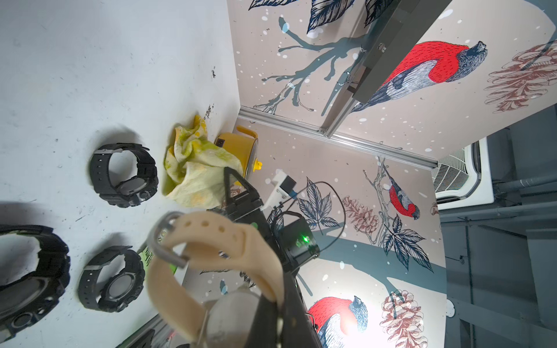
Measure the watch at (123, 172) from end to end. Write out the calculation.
True size ≈ 7.3 cm
Opposite edges: (119, 143), (128, 206)
Size in the image = sqrt((128 - 119)^2 + (206 - 143)^2) = 64 px
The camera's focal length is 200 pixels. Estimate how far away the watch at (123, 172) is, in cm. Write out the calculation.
Distance from the camera = focal length * true size / size in the image = 200 * 7.3 / 64 = 22.8 cm
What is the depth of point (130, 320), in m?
0.39
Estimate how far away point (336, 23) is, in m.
0.50
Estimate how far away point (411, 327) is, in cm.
70.1
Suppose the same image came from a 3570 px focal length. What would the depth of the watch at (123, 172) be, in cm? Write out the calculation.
Distance from the camera = focal length * true size / size in the image = 3570 * 7.3 / 64 = 407.2 cm
